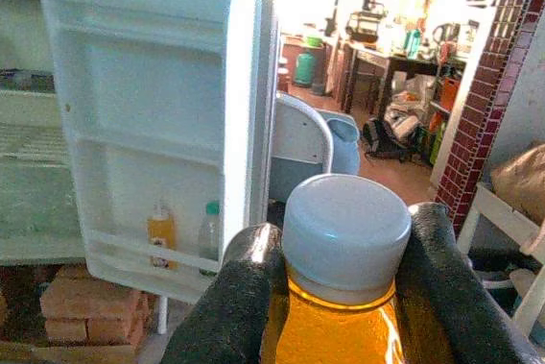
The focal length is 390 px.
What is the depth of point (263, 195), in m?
0.812
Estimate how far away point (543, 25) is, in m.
1.299
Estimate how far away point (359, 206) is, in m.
0.085
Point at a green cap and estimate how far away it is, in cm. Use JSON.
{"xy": [212, 208], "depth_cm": 82.6}
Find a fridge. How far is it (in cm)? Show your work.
Location: (176, 154)
Endpoints: (61, 121), (270, 157)
Size in the image = √((270 − 61)² + (157 − 121)²) = 212 px
Physical size ≈ 40.9 cm
Distance = focal length × physical size / size in the image = 390 × 40.9 / 212 = 75.2 cm
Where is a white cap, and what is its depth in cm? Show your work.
Location: (346, 224)
Endpoints: (284, 219), (400, 257)
Size in the image = √((400 − 284)² + (257 − 219)²) = 122 px
Physical size ≈ 2.6 cm
Distance = focal length × physical size / size in the image = 390 × 2.6 / 122 = 8.3 cm
